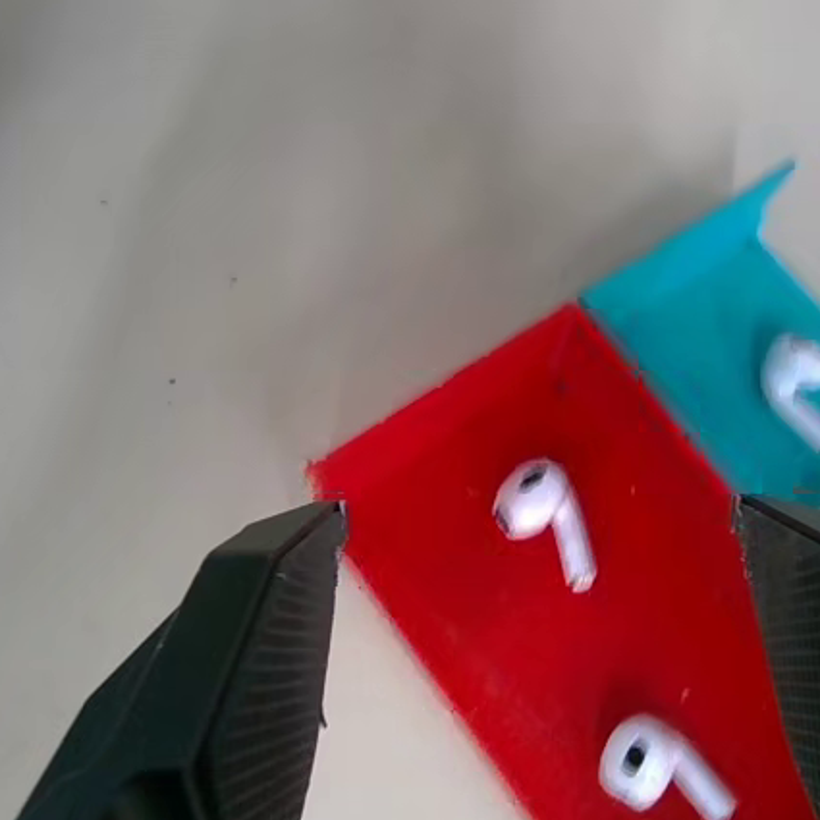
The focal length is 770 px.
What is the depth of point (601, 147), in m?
0.236
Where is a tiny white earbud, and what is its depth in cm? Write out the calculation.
Position in the image: (645, 757)
Edges: (607, 740), (726, 819)
Span in pixels = √((726 − 607)² + (819 − 740)²) = 143 px
Actual span ≈ 3.1 cm
Depth = focal length × actual span / span in pixels = 770 × 3.1 / 143 = 16.7 cm
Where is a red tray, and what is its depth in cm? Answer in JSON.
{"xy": [539, 664], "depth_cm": 17.9}
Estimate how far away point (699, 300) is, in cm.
21.3
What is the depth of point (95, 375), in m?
0.198
